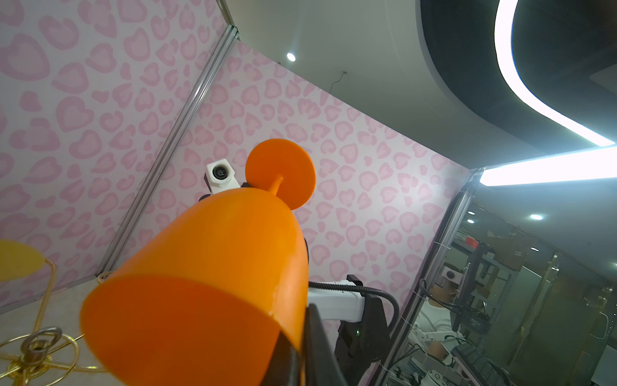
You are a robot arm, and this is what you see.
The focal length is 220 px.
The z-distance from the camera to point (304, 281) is 9.3 cm.
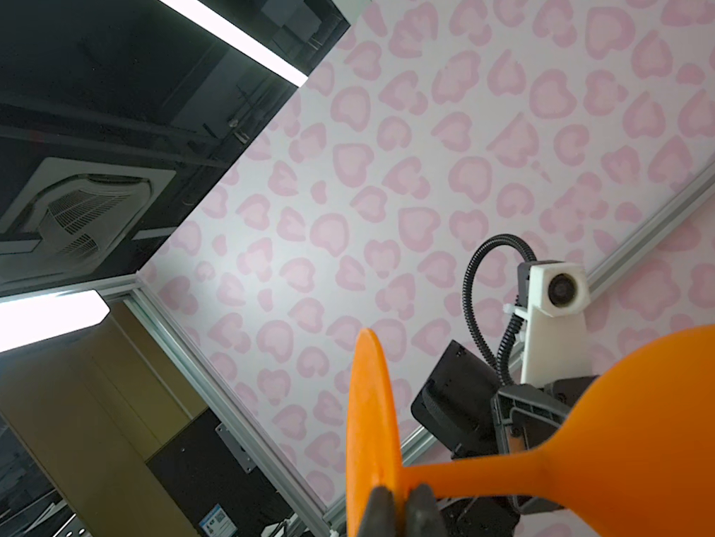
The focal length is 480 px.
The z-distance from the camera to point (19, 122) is 228.1 cm.
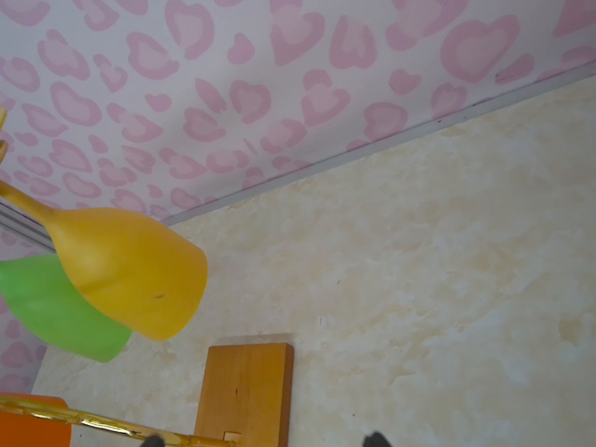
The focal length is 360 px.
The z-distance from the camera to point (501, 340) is 32.6 cm.
